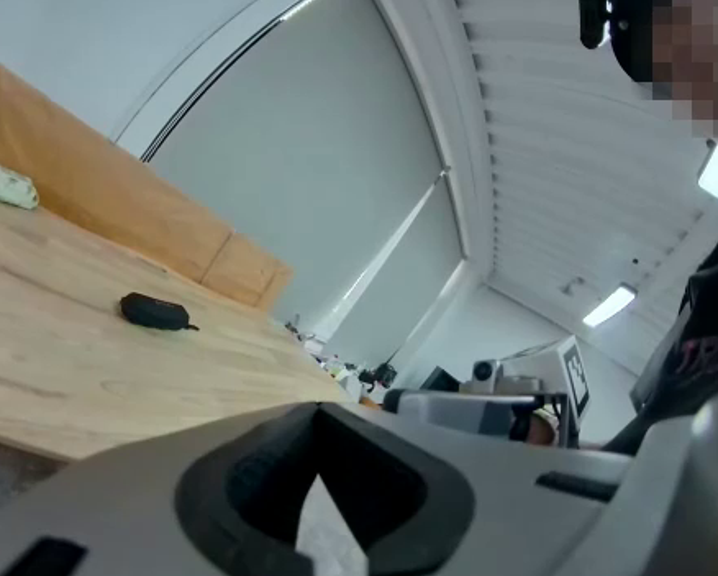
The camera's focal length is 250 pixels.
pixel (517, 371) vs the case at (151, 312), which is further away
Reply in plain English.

It would be the case at (151, 312).

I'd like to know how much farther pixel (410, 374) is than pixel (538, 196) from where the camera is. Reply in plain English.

Close to 119.5 centimetres.

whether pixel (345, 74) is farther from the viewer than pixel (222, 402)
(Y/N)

Y

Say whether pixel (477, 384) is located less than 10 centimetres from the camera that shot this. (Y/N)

N

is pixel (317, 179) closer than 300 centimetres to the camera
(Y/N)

Y

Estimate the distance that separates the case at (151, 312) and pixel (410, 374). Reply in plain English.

338.8 centimetres

